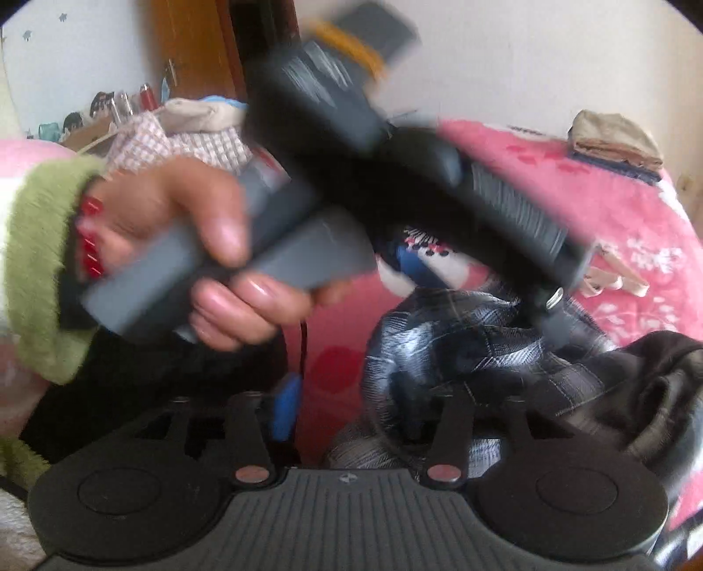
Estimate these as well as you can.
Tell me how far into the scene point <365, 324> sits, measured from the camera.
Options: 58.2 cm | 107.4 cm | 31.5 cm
31.5 cm
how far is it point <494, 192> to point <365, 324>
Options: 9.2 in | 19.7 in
9.2 in
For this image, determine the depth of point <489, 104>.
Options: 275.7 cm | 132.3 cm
132.3 cm
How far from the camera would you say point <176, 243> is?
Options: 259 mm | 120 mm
120 mm
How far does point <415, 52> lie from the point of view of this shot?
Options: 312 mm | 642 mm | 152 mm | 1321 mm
1321 mm
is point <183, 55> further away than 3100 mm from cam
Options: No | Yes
No
